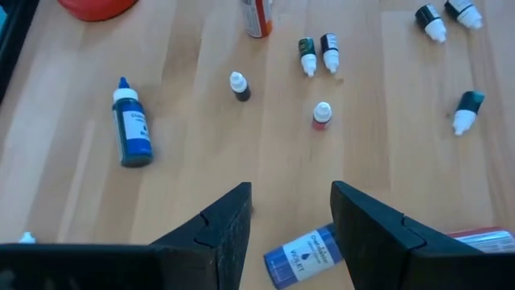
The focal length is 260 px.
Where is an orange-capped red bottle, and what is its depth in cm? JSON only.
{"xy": [263, 24], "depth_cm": 32.6}
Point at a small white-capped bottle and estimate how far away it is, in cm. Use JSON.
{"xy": [430, 22], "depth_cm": 30.1}
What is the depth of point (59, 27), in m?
0.399
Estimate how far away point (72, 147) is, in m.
0.337
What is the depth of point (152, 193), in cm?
30.5
